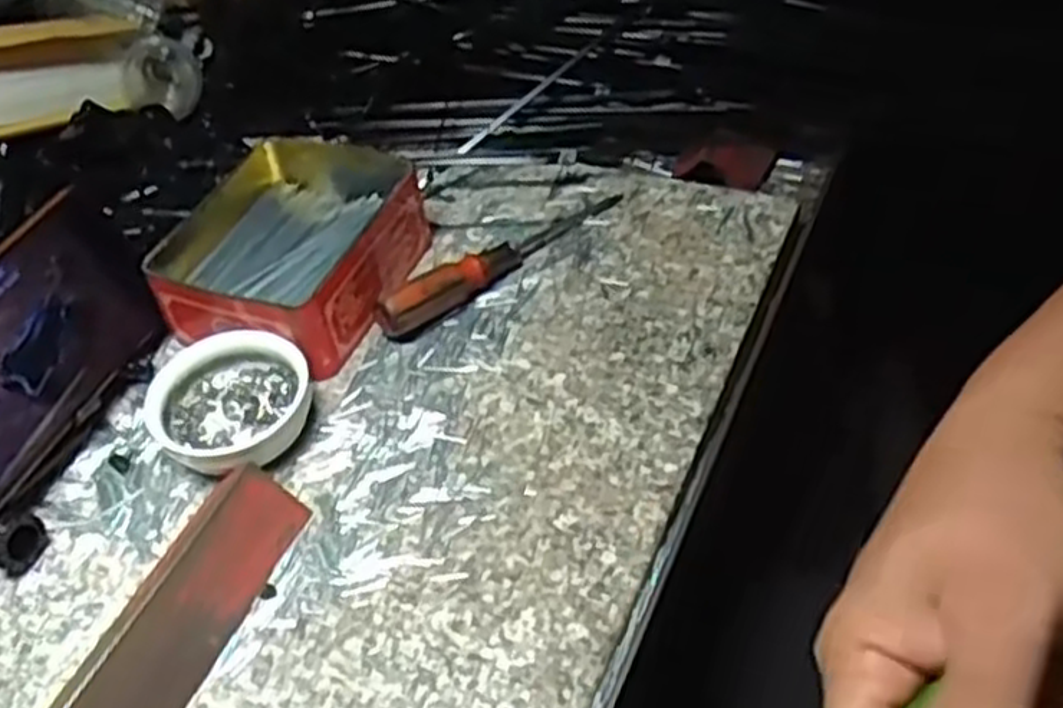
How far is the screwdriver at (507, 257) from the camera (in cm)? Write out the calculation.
Edges: (389, 338), (617, 195)
Actual span parallel to the image plane ≈ 13.6 cm
Apparent span = √((617 − 389)² + (338 − 195)²) = 269 px
Focal length ≈ 1020 px
Distance from the camera = focal length × actual span / apparent span = 1020 × 13.6 / 269 = 51.6 cm
